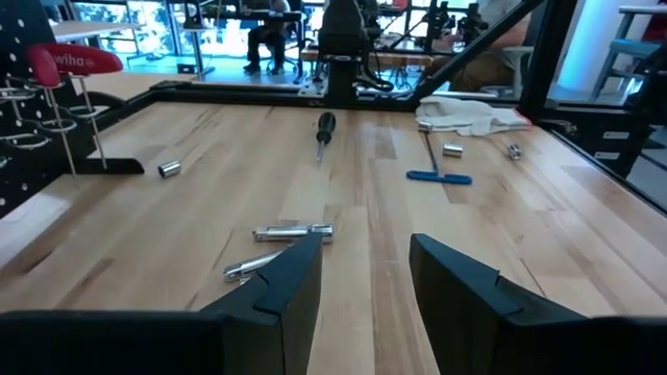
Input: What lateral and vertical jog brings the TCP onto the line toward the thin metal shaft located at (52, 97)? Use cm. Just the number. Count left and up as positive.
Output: 25.6, 3.3
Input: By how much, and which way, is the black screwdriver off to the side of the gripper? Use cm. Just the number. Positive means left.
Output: 2.6
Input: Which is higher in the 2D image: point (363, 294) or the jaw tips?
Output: the jaw tips
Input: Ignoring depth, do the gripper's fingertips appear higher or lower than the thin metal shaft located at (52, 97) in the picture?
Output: lower
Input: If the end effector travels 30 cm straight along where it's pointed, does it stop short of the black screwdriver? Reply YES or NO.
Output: YES
